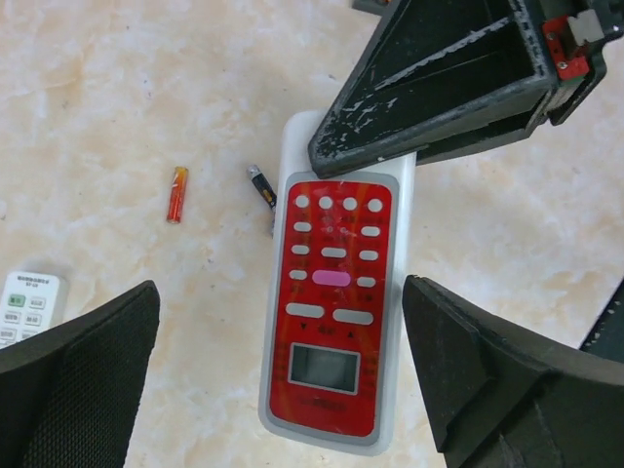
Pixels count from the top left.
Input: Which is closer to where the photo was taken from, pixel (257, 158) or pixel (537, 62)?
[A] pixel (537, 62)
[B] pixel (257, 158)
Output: A
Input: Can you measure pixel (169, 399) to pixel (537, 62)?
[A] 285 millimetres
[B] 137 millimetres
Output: A
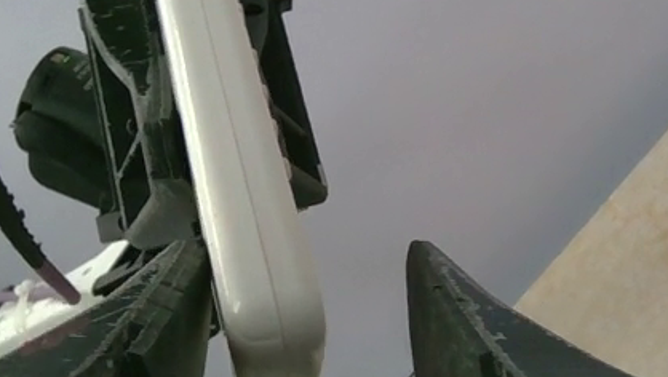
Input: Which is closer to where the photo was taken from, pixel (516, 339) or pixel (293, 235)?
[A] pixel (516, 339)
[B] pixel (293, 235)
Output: A
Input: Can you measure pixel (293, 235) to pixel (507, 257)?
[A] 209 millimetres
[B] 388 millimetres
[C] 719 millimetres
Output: C
